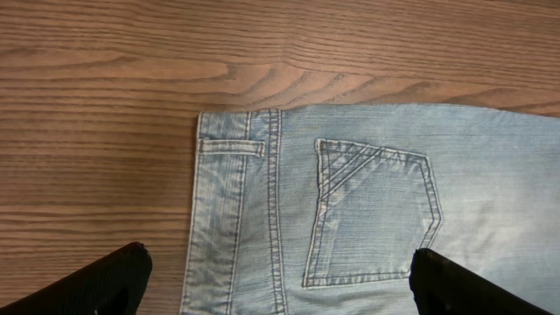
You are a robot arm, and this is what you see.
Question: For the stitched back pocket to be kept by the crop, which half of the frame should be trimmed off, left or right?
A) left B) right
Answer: A

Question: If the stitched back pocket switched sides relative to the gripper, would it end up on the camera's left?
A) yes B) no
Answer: A

